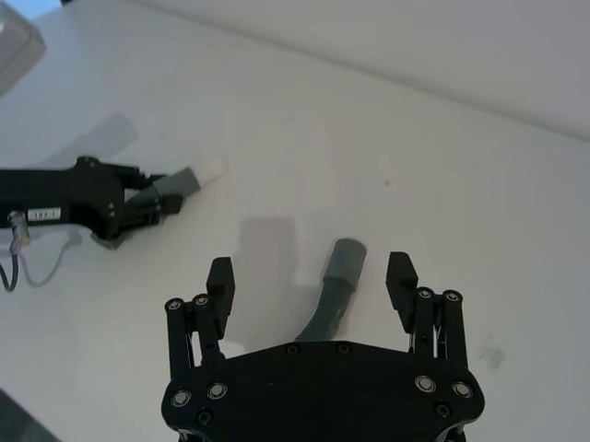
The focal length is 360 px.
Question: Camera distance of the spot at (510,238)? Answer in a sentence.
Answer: It's 33.4cm away.

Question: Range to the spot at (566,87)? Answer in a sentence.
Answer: The depth is 37.1cm.

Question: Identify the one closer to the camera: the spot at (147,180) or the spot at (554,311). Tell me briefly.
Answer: Should be the spot at (554,311).

